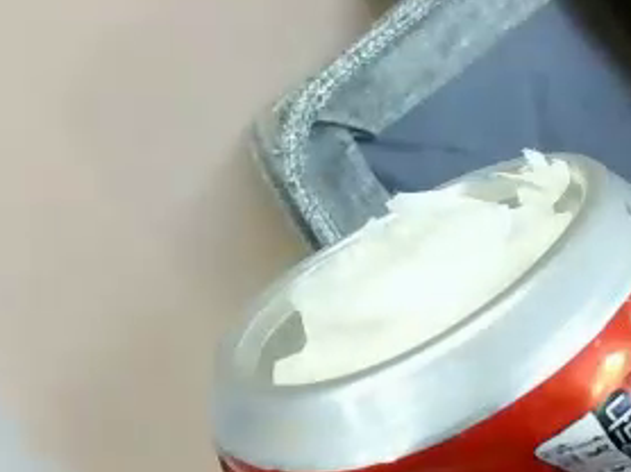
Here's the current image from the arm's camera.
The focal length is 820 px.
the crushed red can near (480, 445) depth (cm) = 9
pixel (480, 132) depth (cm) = 34
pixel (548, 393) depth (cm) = 8
